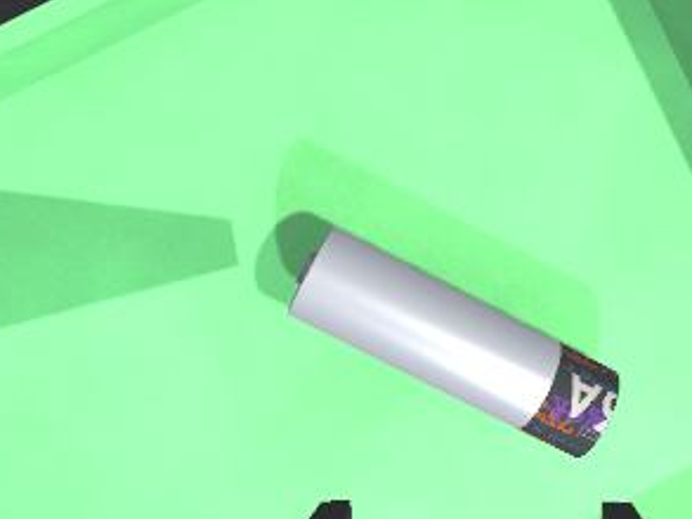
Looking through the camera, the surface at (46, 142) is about 199 mm away.
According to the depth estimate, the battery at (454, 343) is 178 mm from the camera.
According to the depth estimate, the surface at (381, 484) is 203 mm from the camera.
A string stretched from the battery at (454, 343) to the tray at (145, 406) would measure 73 mm.
